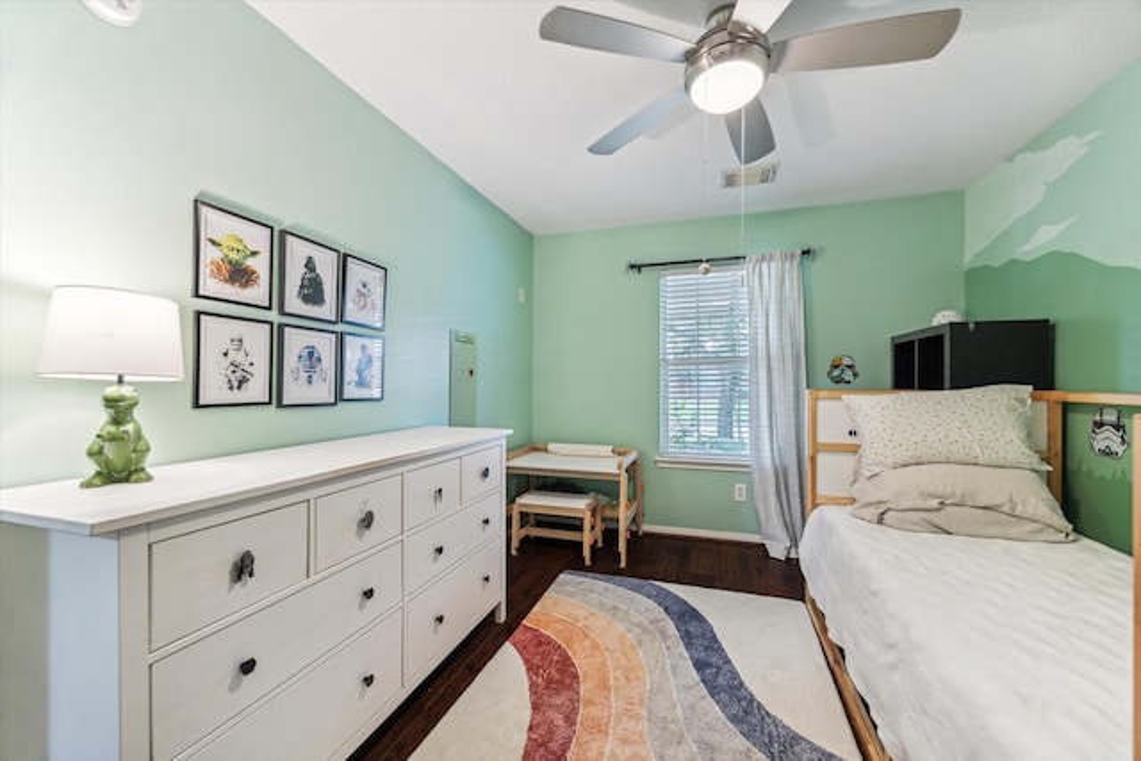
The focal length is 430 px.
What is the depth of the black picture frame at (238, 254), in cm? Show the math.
Edges: (194, 200), (269, 310)
Actual size ~ 45.1 cm
Size in pixels = sqrt((269 - 194)**2 + (310 - 200)**2) = 133 px
Distance = focal length * actual size / size in pixels = 430 * 45.1 / 133 = 145.8 cm
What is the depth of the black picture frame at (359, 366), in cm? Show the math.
Edges: (362, 333), (361, 401)
Actual size ~ 31.7 cm
Size in pixels = sqrt((362 - 361)**2 + (401 - 333)**2) = 68 px
Distance = focal length * actual size / size in pixels = 430 * 31.7 / 68 = 200.5 cm
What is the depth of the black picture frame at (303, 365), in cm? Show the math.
Edges: (307, 327), (307, 406)
Actual size ~ 31.7 cm
Size in pixels = 406 - 327 = 79 px
Distance = focal length * actual size / size in pixels = 430 * 31.7 / 79 = 172.5 cm
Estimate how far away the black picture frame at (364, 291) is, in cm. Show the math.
Edges: (366, 259), (363, 328)
Actual size ~ 31.8 cm
Size in pixels = sqrt((366 - 363)**2 + (328 - 259)**2) = 69 px
Distance = focal length * actual size / size in pixels = 430 * 31.8 / 69 = 198.2 cm
